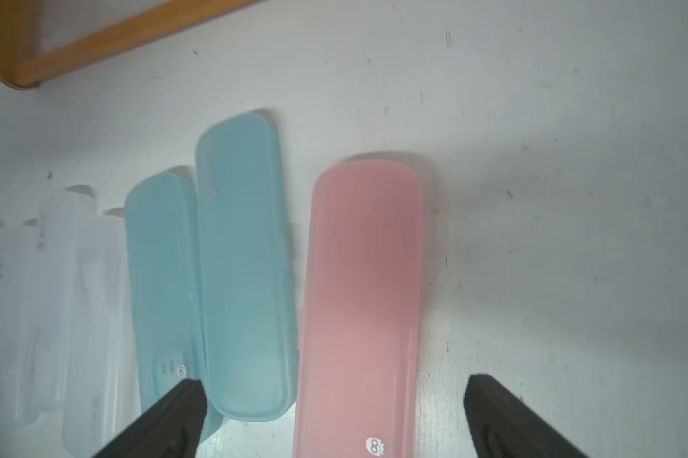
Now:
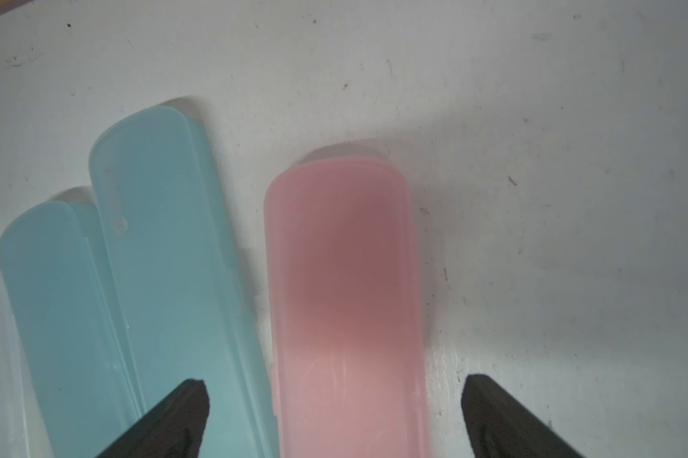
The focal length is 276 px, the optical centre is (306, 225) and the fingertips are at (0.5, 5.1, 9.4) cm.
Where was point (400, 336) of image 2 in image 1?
[402, 306]
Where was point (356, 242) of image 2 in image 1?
[378, 226]
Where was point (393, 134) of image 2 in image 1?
[418, 148]
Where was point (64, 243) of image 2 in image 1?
[170, 203]
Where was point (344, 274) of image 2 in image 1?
[366, 250]
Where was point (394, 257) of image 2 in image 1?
[405, 240]
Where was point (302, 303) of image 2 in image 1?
[330, 268]
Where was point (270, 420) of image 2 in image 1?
[294, 353]
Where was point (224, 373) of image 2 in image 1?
[266, 315]
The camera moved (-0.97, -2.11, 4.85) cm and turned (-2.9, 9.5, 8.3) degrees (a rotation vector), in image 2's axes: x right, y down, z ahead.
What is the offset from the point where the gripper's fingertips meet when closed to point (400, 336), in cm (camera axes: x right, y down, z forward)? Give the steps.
Same point in image 1: (402, 306)
Lens distortion: small
Corrected for the turn = (402, 306) rotated by (2.9, -9.5, -8.3) degrees = (361, 277)
Shift in y = 277 - 336 = -59 px
Pixels from centre = 277 - 225 = 52 px
Depth = (focal length × move down - pixels from centre × move ahead) / shift = (276 × (-2.11) - 52 × 4.85) / (-59) = (-582.36 - 252.2) / (-59) = -834.56 / (-59) = 14.1 cm
Right of the camera ≈ 4.8 cm
Down from the camera ≈ 5.3 cm
From the fingertips = (right, down, depth) - fingertips = (4.8, 5.3, 14.1) - (0.5, 5.1, 9.4) = (4.3, 0.2, 4.7) cm
Between the fingers? no
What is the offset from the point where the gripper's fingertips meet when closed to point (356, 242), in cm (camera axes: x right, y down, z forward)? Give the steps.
Same point in image 1: (378, 226)
Lens distortion: small
Corrected for the turn = (378, 226) rotated by (2.9, -9.5, -8.3) degrees = (329, 205)
Shift in y = 205 - 242 = -37 px
Pixels from centre = 205 - 225 = -20 px
Depth = (focal length × move down - pixels from centre × move ahead) / shift = (276 × (-2.11) - (-20) × 4.85) / (-37) = (-582.36 - (-97)) / (-37) = -485.36 / (-37) = 13.1 cm
Right of the camera = (x - centre x) × depth / focal length = (356 - 306) × 13.1 / 276 = 2.4 cm
Down from the camera = (y - centre y) × depth / focal length = (242 - 225) × 13.1 / 276 = 0.8 cm
From the fingertips = (right, down, depth) - fingertips = (2.4, 0.8, 13.1) - (0.5, 5.1, 9.4) = (1.9, -4.3, 3.7) cm
Between the fingers? no
